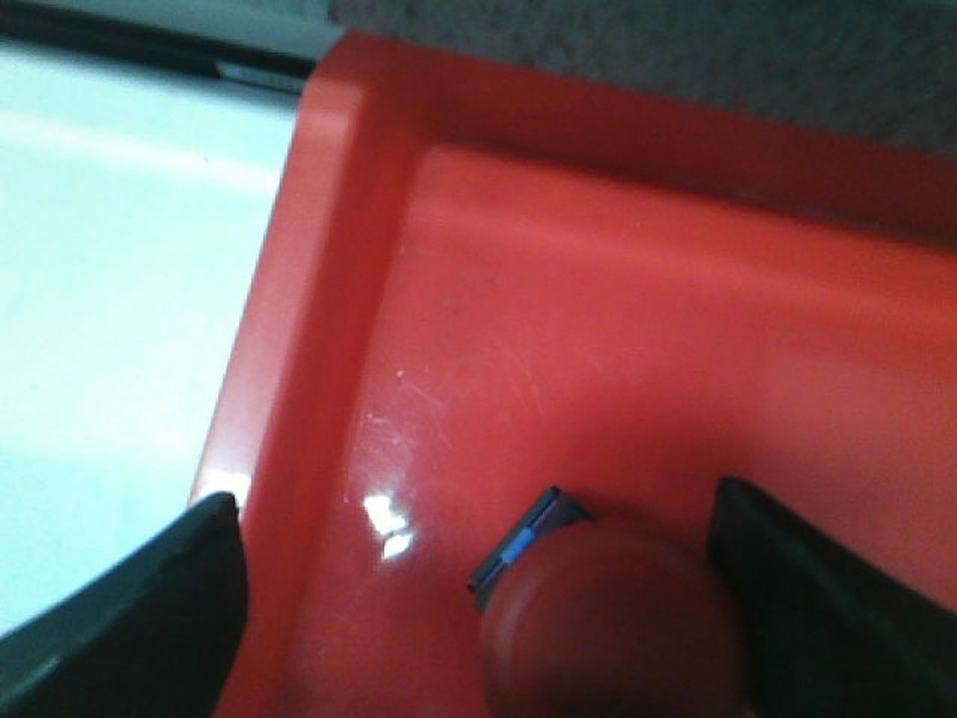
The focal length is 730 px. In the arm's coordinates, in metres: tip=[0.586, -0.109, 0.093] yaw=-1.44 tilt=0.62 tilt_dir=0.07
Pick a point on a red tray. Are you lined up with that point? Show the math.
Red tray: at (533, 280)
Spot straight below the gripper: (481, 542)
Error right in the image ≈ 0.014 m
Error up in the image ≈ 0.065 m
Image right, in the arm's axes = (cos(yaw), sin(yaw)) = (cos(-1.44), sin(-1.44)) = (0.130, -0.991)
Image up, in the arm's axes = (-sin(yaw), cos(yaw)) = (0.991, 0.130)
Move = error right × image right + error up × image up = 0.014 × (0.130, -0.991) + 0.065 × (0.991, 0.130) = (0.066, -0.005) m
Goal = tip + move = (0.586, -0.109) + (0.066, -0.005) = (0.652, -0.114) m
Length of the move = √(0.066² + (-0.005)²) = 0.066 m
Lined up (within 0.02 m)? 0.066 ≥ 0.02, so no
